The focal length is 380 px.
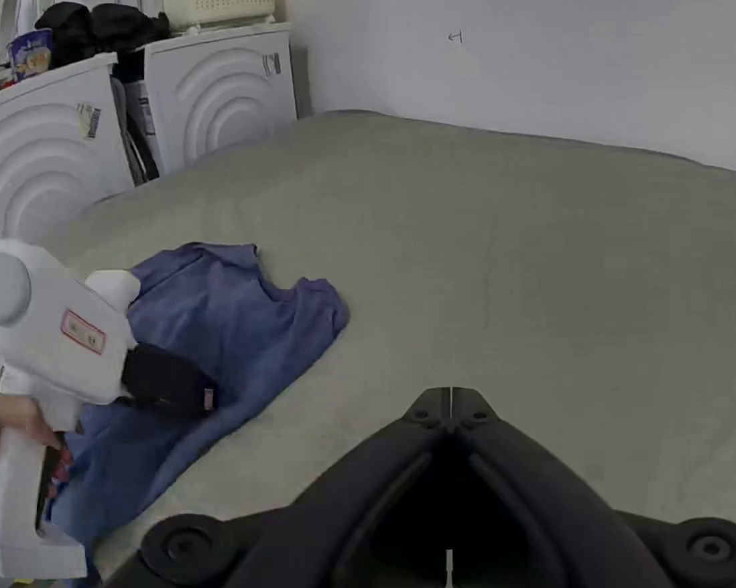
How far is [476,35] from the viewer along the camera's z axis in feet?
2.85

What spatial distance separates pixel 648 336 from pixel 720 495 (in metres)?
0.17

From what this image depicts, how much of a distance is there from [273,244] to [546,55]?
0.85m

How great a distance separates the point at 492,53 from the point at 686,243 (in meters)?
0.79

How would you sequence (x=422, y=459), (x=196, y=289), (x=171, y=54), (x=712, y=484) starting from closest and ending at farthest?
(x=422, y=459), (x=712, y=484), (x=196, y=289), (x=171, y=54)

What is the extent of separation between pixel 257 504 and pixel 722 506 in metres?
0.32

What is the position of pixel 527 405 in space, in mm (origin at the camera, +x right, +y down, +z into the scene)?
(118, 90, 270)

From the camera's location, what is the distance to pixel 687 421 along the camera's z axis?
0.704 feet

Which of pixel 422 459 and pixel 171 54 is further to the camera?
pixel 171 54

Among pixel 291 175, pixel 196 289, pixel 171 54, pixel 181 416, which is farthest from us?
pixel 171 54

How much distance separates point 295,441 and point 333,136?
82.8 cm

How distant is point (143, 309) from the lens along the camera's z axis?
416 mm

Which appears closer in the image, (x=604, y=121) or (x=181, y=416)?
(x=181, y=416)

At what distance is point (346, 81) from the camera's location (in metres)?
1.22

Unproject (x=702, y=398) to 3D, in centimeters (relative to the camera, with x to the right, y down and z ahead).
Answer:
(26.3, 10.2, 22.4)

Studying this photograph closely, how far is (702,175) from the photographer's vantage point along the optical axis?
0.57m

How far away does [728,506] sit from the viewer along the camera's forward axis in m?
0.15

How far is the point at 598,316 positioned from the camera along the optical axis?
1.062 ft

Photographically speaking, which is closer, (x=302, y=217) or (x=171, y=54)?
(x=302, y=217)

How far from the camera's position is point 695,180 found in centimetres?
54.8

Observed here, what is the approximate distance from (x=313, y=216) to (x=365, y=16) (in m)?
0.92

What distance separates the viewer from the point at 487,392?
0.940 ft

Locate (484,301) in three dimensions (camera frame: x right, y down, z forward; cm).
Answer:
(11.5, 0.9, 37.0)
